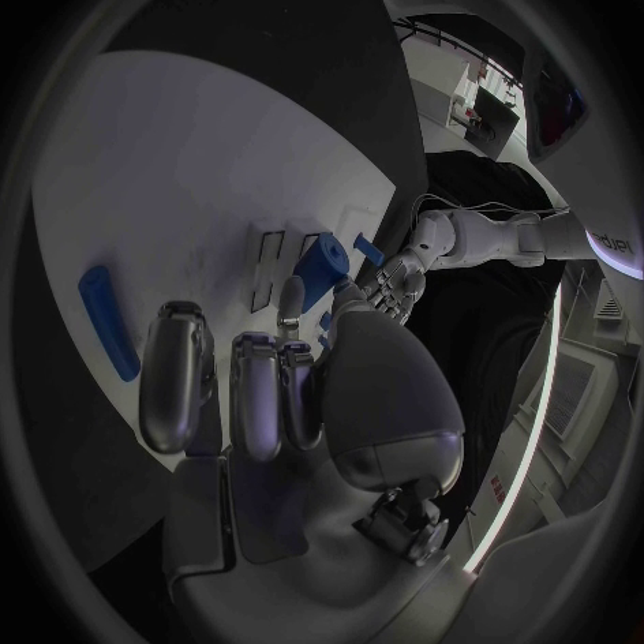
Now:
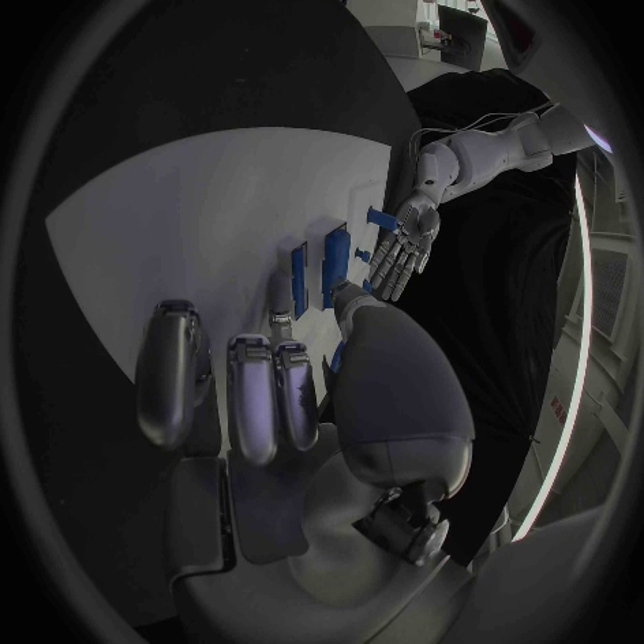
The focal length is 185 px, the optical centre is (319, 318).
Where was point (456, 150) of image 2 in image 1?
[455, 225]
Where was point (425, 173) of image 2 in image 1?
[422, 236]
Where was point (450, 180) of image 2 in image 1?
[444, 251]
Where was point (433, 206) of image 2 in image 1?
[421, 270]
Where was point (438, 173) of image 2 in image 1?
[434, 241]
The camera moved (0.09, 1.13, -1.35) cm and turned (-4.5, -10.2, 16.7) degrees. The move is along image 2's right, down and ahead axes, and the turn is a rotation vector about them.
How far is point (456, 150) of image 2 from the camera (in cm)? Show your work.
Match in image 1: (455, 225)
Lens distortion: too large to triangulate
Depth by eye ~ 27.8 cm
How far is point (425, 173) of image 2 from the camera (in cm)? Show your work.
Match in image 1: (422, 236)
Lens distortion: too large to triangulate
Depth by eye ~ 27.9 cm
